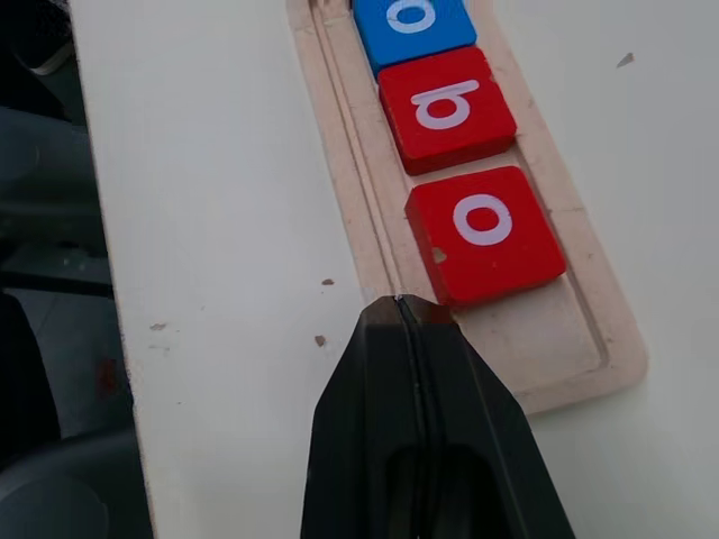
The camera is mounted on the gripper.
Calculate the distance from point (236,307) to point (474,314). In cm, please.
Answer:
~6.5 centimeters
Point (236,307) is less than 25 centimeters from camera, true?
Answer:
yep
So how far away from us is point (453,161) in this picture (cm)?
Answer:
~12.0 centimeters
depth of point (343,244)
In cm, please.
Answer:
~12.6 centimeters
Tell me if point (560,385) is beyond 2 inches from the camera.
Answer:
yep
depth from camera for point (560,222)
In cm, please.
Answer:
~11.7 centimeters
